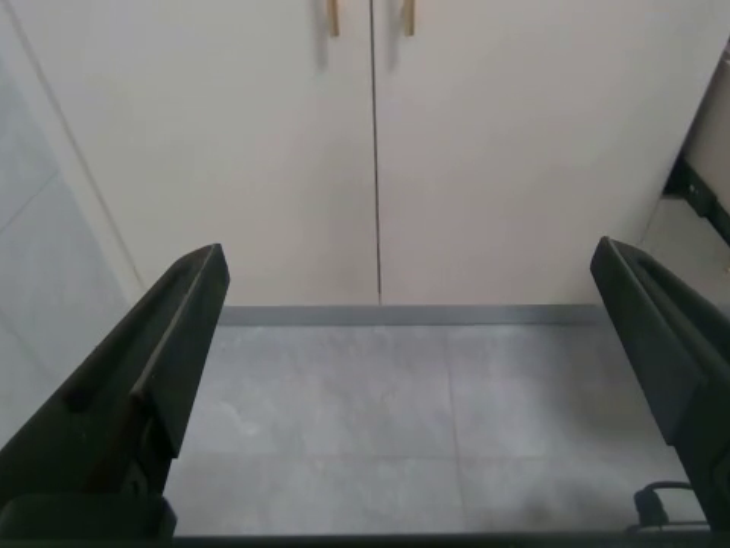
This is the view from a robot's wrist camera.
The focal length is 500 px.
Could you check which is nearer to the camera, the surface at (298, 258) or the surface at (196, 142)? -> The surface at (196, 142).
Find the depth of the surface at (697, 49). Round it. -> 0.55m.
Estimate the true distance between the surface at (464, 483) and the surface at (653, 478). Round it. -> 0.29m.
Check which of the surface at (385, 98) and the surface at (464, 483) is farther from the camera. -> The surface at (464, 483).
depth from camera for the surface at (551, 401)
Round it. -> 0.85m.
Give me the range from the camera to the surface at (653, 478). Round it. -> 0.74m.
